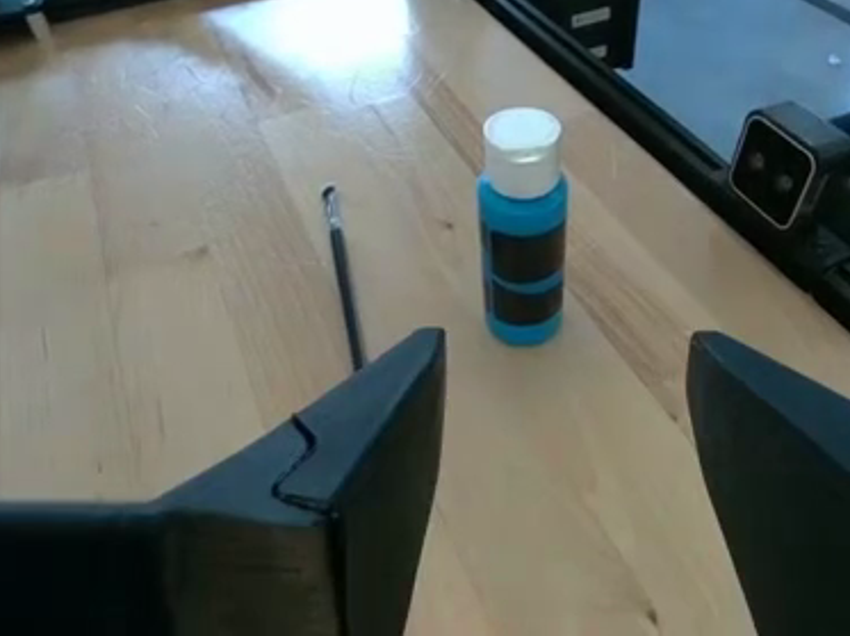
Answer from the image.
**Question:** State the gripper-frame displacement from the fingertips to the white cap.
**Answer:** Left by 0.2 centimetres; up by 0.1 centimetres; forward by 15.6 centimetres

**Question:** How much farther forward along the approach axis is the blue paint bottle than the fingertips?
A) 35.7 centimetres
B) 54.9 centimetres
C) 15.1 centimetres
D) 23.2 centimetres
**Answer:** C)

